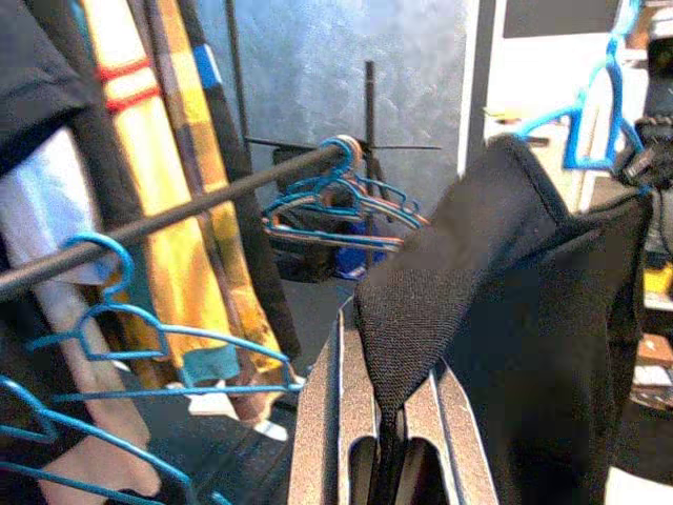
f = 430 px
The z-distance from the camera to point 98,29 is 382 mm.
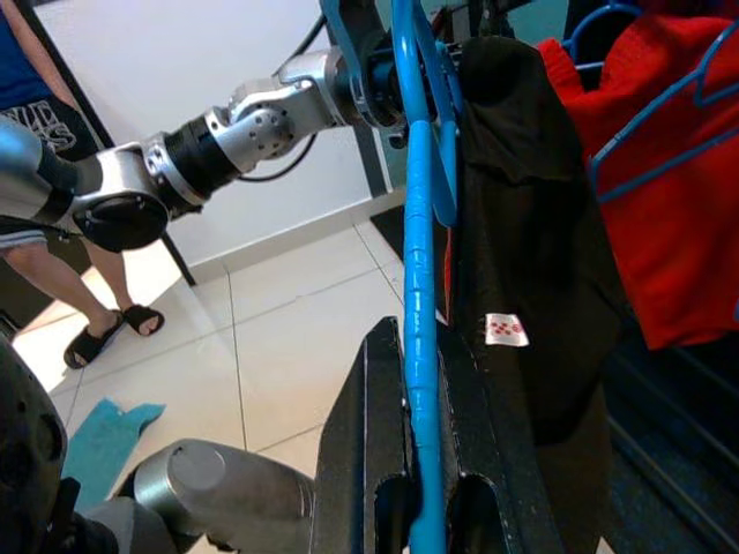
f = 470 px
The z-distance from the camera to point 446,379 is 77 mm.
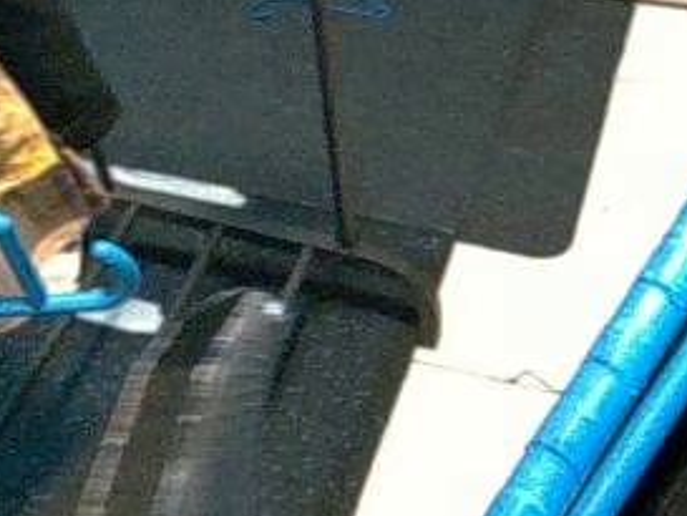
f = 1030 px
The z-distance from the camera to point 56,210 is 512 mm.
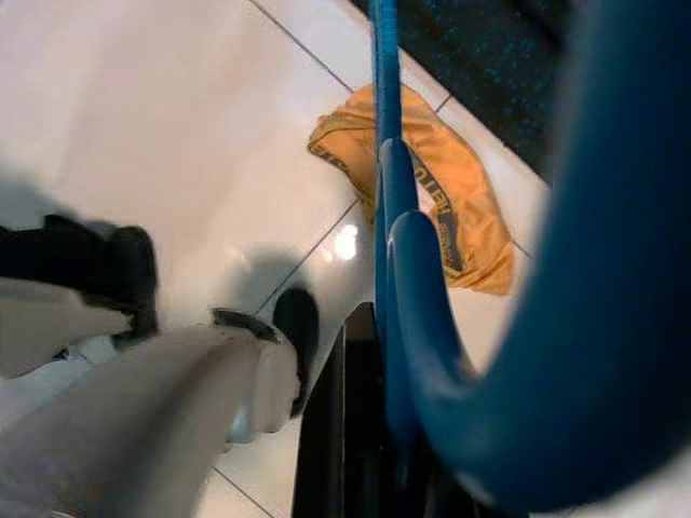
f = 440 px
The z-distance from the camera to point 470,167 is 604 mm.
